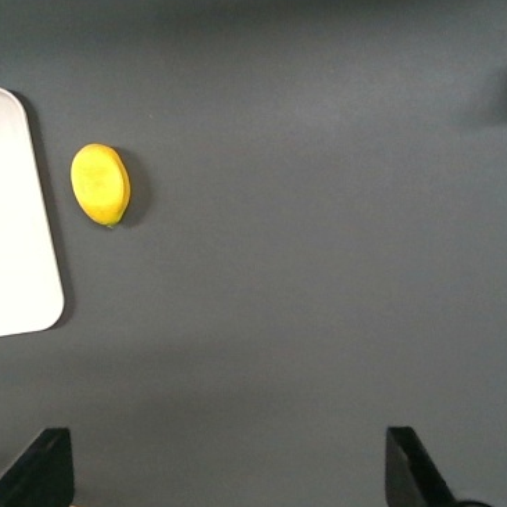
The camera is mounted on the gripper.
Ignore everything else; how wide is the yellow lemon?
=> 5.8 cm
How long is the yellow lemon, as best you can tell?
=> 8.3 cm
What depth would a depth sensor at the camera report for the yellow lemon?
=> 54.6 cm
